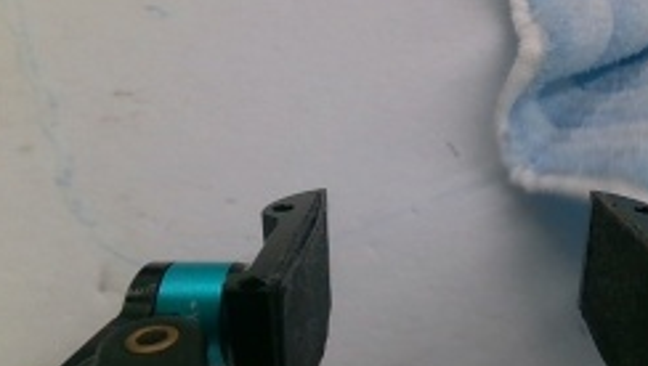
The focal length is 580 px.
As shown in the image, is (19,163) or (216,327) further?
(19,163)

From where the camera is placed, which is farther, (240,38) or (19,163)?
(240,38)

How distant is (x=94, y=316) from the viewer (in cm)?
12.1

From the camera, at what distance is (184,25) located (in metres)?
0.18

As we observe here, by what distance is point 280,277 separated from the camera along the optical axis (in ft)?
0.24

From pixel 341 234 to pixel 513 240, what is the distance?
0.04m

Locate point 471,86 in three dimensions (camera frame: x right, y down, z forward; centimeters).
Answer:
(4.5, -2.9, 17.1)

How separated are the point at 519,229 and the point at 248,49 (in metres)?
0.09

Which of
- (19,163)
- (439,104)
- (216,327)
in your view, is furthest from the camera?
(439,104)

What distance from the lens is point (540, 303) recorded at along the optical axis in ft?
0.42

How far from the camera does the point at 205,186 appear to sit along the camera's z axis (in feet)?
0.47

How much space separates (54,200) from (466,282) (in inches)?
3.73

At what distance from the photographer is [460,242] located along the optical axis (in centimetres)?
13.6

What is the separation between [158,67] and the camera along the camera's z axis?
0.544ft

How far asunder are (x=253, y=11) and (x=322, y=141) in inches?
2.19

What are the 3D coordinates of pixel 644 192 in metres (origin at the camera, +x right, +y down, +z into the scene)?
(0.069, 0.002, 0.116)

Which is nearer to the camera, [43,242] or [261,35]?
[43,242]

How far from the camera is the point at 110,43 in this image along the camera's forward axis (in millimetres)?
170

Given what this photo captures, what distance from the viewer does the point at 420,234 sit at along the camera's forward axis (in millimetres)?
137

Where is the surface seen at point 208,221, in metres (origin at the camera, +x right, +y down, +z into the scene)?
(-0.026, 0.009, 0.136)

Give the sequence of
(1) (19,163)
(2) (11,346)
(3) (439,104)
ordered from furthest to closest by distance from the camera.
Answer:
(3) (439,104) > (1) (19,163) > (2) (11,346)

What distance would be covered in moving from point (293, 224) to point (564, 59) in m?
0.11
